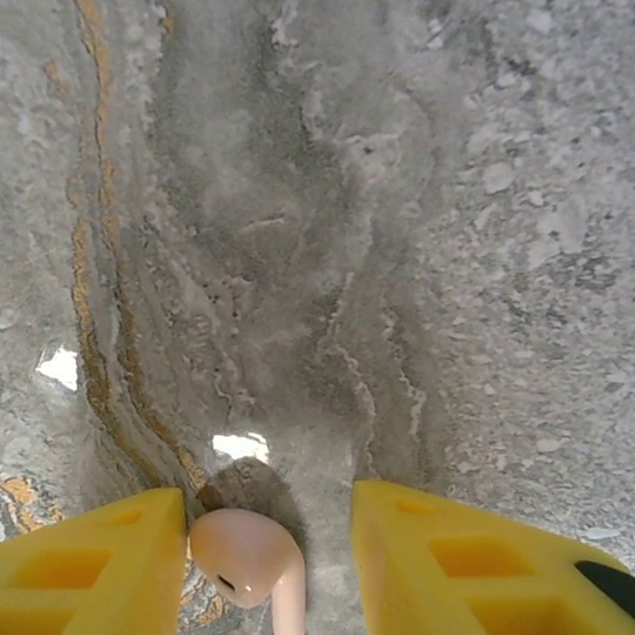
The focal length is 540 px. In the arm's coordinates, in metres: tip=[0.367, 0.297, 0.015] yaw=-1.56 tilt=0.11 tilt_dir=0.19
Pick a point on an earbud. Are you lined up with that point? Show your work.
Earbud: at (243, 551)
Going straight down, the gripper lands at: (268, 508)
Gap right in the picture ≈ -0.004 m
Gap up in the picture ≈ -0.001 m
Picture right, in the arm's axes = (cos(yaw), sin(yaw)) = (cos(-1.56), sin(-1.56)) = (0.011, -1.000)
Picture up, in the arm's axes = (-sin(yaw), cos(yaw)) = (1.000, 0.011)
Move = gap right × picture right + gap up × picture up = -0.004 × (0.011, -1.000) + (-0.001) × (1.000, 0.011) = (-0.001, 0.004) m
New position = tip + move = (0.367, 0.297) + (-0.001, 0.004) = (0.366, 0.301) m
Distance to move = √((-0.001)² + 0.004²) = 0.004 m
Lined up (within 0.02 m)? 0.004 < 0.02, so yes
